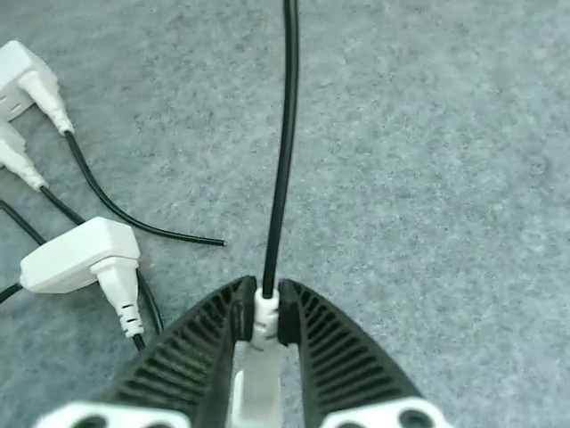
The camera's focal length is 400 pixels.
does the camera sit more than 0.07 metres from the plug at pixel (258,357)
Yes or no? yes
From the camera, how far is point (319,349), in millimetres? 97 millimetres
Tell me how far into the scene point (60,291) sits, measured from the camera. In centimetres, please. 20.4 centimetres
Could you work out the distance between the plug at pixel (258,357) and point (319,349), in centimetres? 3.4 centimetres
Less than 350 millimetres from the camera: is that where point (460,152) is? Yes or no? yes
